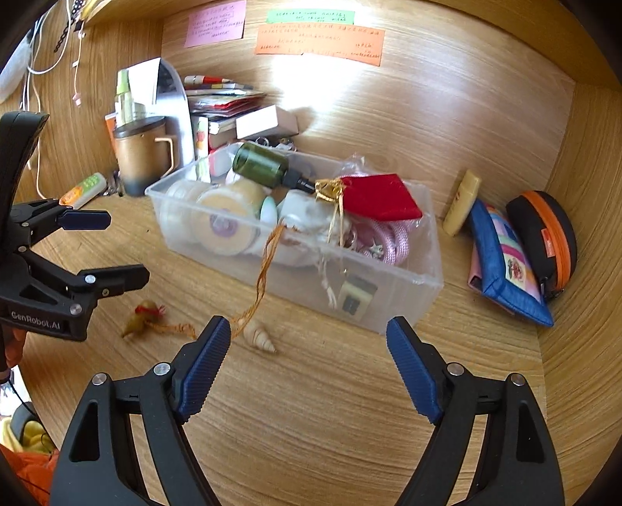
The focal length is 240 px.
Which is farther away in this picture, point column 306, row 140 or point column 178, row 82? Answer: point column 306, row 140
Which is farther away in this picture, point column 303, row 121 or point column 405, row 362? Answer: point column 303, row 121
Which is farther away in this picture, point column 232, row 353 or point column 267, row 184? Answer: point column 267, row 184
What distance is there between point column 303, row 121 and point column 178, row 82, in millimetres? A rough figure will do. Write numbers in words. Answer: two hundred nine millimetres
